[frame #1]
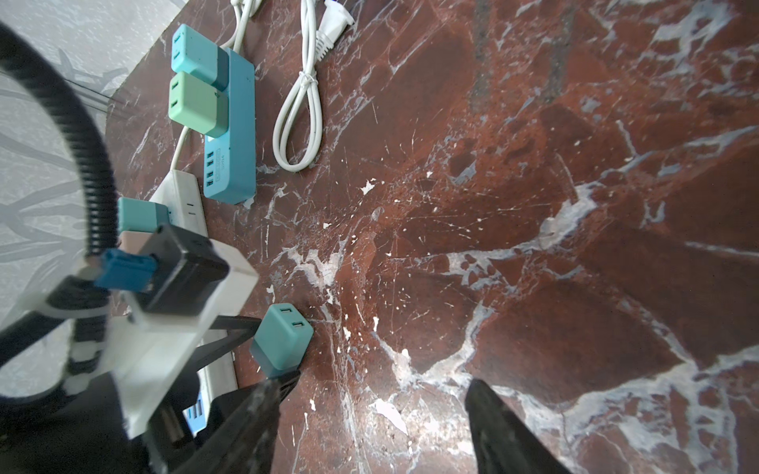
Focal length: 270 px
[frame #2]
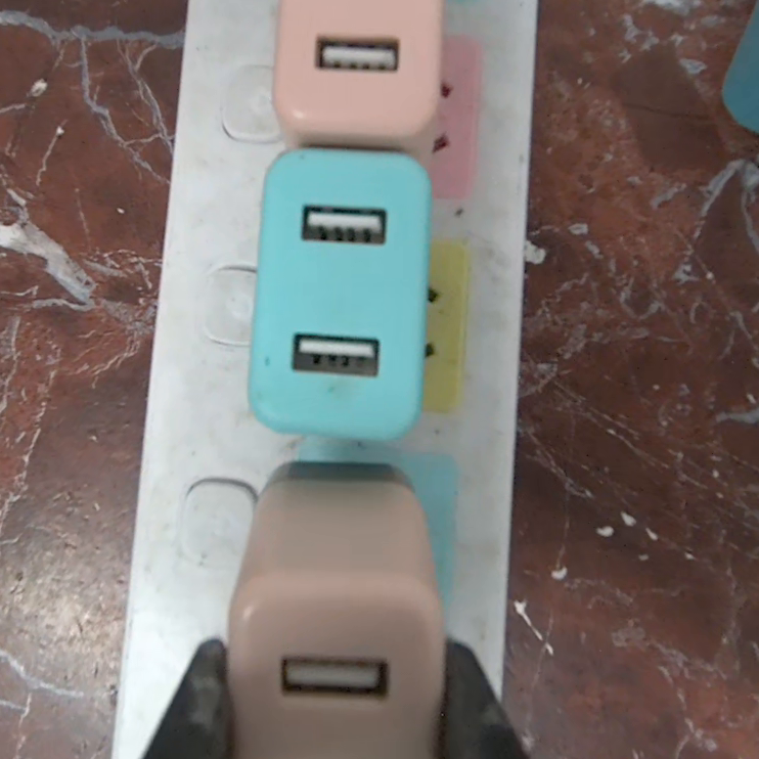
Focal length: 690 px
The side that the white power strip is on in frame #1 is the left.
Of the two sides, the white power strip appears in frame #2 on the left.
